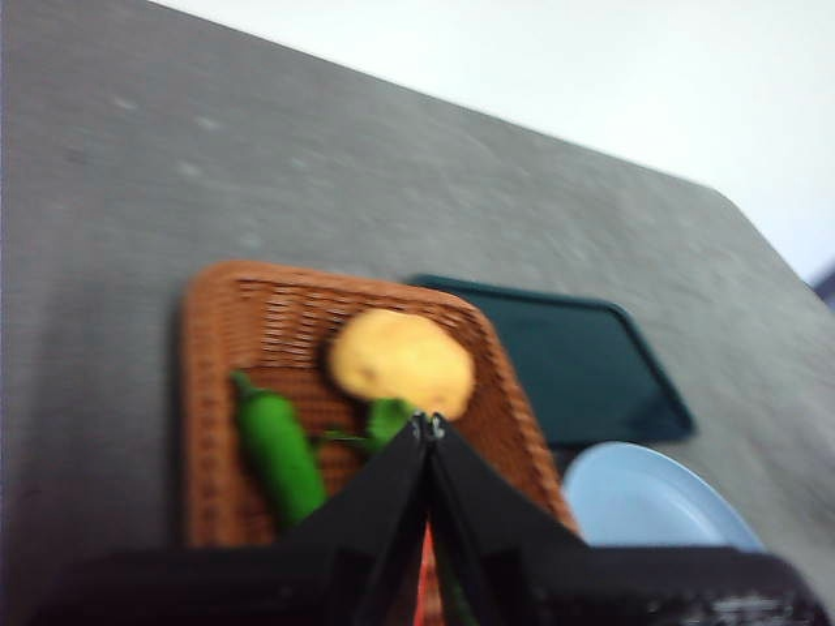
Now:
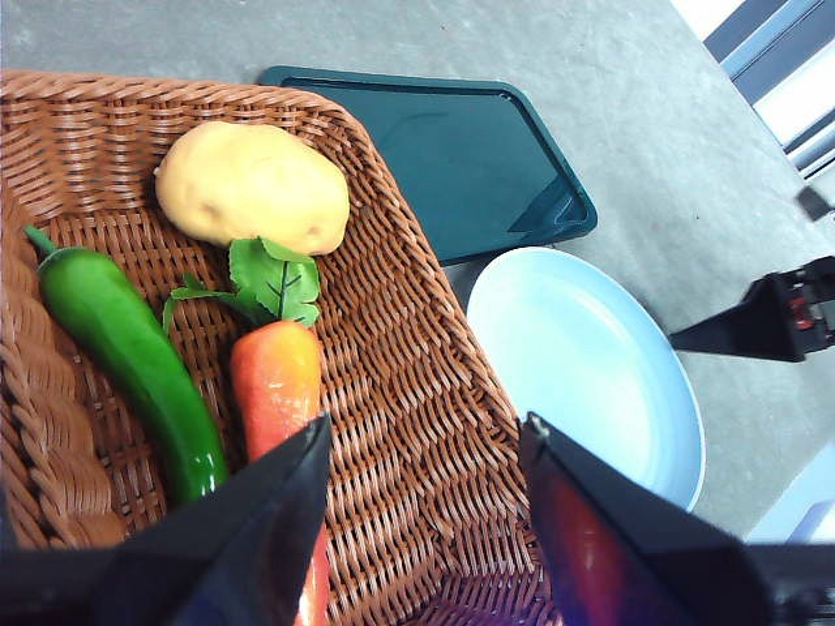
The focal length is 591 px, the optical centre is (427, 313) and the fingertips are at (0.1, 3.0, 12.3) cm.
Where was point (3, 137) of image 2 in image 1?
[231, 306]
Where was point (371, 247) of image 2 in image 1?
[487, 420]
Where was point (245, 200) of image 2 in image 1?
[393, 370]
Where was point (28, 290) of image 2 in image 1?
[229, 415]
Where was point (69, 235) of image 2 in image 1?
[256, 382]
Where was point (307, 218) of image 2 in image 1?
[436, 389]
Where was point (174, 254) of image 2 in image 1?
[327, 407]
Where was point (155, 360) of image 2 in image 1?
[304, 486]
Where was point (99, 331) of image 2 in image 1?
[272, 455]
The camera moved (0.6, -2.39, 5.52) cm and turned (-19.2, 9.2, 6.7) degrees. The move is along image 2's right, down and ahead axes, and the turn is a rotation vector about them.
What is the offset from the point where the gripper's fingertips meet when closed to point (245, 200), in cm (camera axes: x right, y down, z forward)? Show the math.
Match in image 1: (393, 370)
Lens distortion: small
With the camera's turn undone = (393, 370) rotated by (19.2, -9.2, -6.7) degrees = (289, 178)
Parallax in x = 289 - 245 = 44 px
Pixels from centre = 289 - 427 = -138 px
Depth = (focal length * move right - pixels from centre * move ahead) / parallax = (591 * 0.6 - (-138) * 5.52) / 44 = (354.6 - (-761.76)) / 44 = 1116.36 / 44 = 25.4 cm
Right of the camera = (x - centre x) * depth / focal length = (245 - 427) * 25.4 / 591 = -7.8 cm
Down from the camera = (y - centre y) * depth / focal length = (200 - 313) * 25.4 / 591 = -4.9 cm
From the fingertips = (right, down, depth) - fingertips = (-7.8, -4.9, 25.4) - (0.1, 3.0, 12.3) = (-7.9, -7.9, 13.1) cm
Between the fingers? no
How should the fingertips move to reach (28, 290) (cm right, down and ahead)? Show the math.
Match in image 1: (229, 415)
Lens distortion: small
With the camera's turn undone = (229, 415) rotated by (19.2, -9.2, -6.7) degrees = (121, 245)
Parallax in x = 121 - 28 = 93 px
Pixels from centre = 121 - 427 = -306 px
Depth = (focal length * move right - pixels from centre * move ahead) / parallax = (591 * 0.6 - (-306) * 5.52) / 93 = (354.6 - (-1689.12)) / 93 = 2043.72 / 93 = 22.0 cm
Right of the camera = (x - centre x) * depth / focal length = (28 - 427) * 22.0 / 591 = -14.9 cm
Down from the camera = (y - centre y) * depth / focal length = (290 - 313) * 22.0 / 591 = -0.9 cm
From the fingertips = (right, down, depth) - fingertips = (-14.9, -0.9, 22.0) - (0.1, 3.0, 12.3) = (-15.0, -3.9, 9.7) cm
Between the fingers? no
